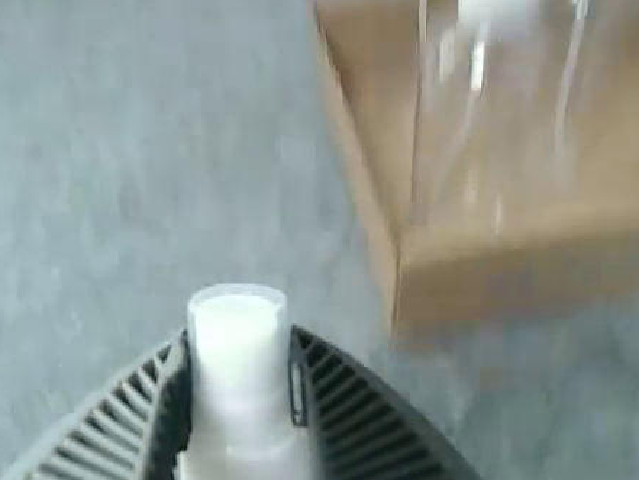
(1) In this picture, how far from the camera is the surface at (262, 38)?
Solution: Looks like 40.5 centimeters.
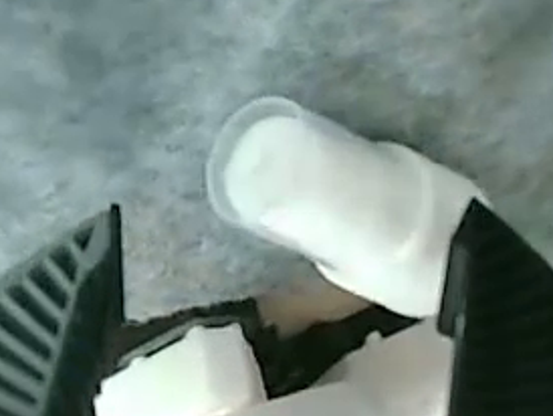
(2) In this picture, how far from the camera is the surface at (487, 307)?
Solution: Looks like 10.7 centimeters.
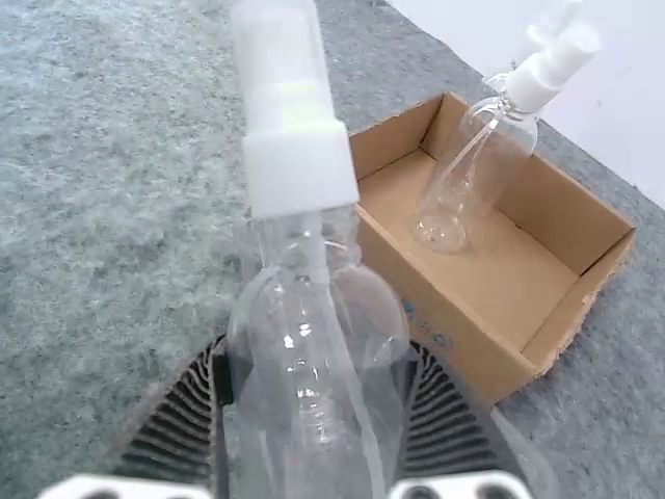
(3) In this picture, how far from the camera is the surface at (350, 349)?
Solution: Looks like 11.1 centimeters.
